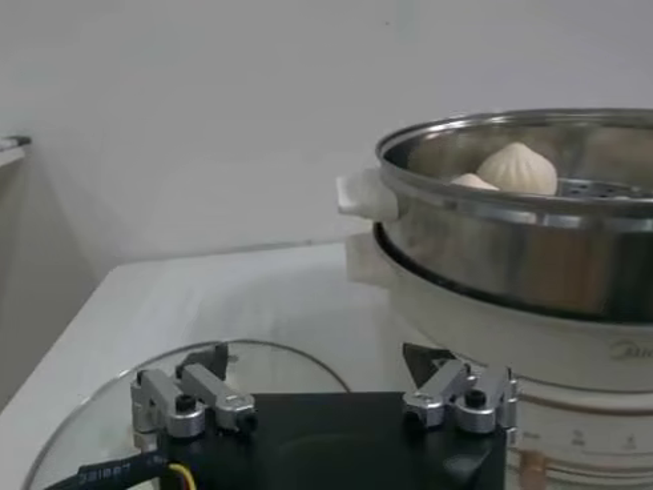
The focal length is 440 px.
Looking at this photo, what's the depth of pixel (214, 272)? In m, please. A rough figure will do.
0.66 meters
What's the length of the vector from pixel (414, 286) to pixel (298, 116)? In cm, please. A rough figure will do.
40 centimeters
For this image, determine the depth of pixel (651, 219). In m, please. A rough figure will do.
0.23 meters
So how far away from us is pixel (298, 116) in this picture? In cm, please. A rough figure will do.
65 centimeters
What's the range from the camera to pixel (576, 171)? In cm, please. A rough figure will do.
46 centimeters
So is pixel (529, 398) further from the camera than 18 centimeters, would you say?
yes
